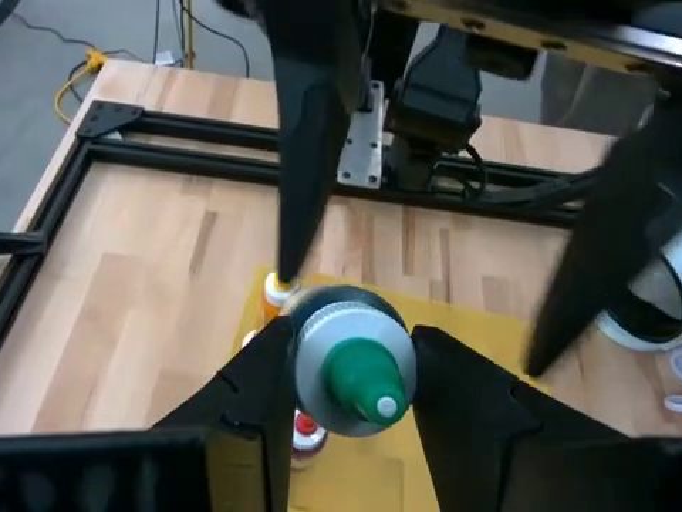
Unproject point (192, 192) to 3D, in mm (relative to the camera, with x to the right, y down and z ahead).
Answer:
(-166, -70, 505)

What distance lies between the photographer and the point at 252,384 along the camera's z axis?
7.0cm

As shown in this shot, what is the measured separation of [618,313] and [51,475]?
19.74 inches

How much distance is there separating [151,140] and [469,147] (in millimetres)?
382

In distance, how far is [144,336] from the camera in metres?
0.411

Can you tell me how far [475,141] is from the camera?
0.616m

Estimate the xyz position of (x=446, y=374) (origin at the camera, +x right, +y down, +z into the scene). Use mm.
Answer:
(19, 22, 84)

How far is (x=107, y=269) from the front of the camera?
0.440 meters

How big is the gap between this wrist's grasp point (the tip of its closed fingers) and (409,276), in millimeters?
388

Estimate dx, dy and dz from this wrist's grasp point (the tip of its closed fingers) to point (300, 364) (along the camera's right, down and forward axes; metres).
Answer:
(-0.013, 0.002, -0.017)

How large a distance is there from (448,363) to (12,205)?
5.689 ft

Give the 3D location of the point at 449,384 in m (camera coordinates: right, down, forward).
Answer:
(0.019, 0.023, 0.083)

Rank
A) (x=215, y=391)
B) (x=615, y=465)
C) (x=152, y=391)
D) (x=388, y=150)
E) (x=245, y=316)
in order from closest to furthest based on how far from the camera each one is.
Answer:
(x=615, y=465) → (x=215, y=391) → (x=152, y=391) → (x=245, y=316) → (x=388, y=150)

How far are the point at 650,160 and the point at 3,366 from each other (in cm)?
46.5

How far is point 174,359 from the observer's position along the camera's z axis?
40.5 centimetres

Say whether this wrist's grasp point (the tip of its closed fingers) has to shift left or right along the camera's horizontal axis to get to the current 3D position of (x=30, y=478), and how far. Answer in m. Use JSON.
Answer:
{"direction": "left", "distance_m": 0.028}

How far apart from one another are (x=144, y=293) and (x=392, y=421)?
40.6 cm

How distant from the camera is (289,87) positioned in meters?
0.110

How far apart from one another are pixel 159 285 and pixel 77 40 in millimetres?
1983

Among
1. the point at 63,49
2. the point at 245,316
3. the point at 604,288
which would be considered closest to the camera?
the point at 604,288

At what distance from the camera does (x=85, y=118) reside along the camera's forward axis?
516 millimetres

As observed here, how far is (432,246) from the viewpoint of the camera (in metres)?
0.518

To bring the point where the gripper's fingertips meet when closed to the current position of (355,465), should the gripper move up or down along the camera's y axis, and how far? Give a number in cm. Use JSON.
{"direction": "down", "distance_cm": 15.5}

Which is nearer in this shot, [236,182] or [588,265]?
[588,265]

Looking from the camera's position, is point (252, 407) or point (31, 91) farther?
point (31, 91)

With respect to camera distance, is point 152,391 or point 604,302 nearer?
point 604,302

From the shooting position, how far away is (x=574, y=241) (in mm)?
130
